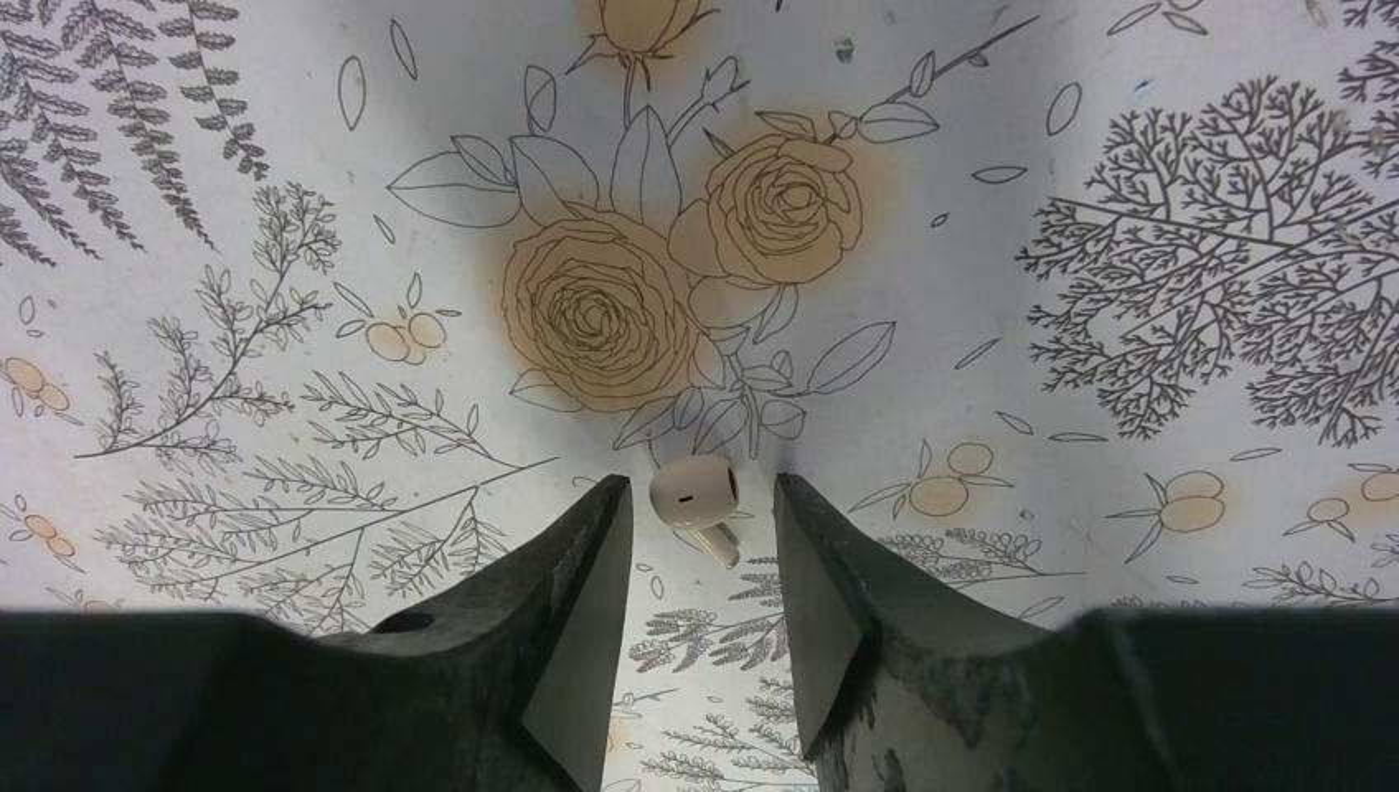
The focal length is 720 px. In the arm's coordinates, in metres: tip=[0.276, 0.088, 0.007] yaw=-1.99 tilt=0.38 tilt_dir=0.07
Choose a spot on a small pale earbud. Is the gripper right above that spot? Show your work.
Small pale earbud: at (697, 482)
Going straight down, the gripper lands at: (704, 485)
Gap right in the picture ≈ -0.002 m
Gap up in the picture ≈ -0.001 m
Picture right, in the arm's axes = (cos(yaw), sin(yaw)) = (cos(-1.99), sin(-1.99)) = (-0.407, -0.913)
Picture up, in the arm's axes = (-sin(yaw), cos(yaw)) = (0.913, -0.407)
Move = gap right · picture right + gap up · picture up = -0.002 · (-0.407, -0.913) + (-0.001) · (0.913, -0.407) = (0.000, 0.002) m
Goal = tip + move = (0.276, 0.088) + (0.000, 0.002) = (0.276, 0.090) m
Distance to move = √(0.000² + 0.002²) = 0.002 m
Lined up (within 0.02 m)? 0.002 < 0.02, so yes
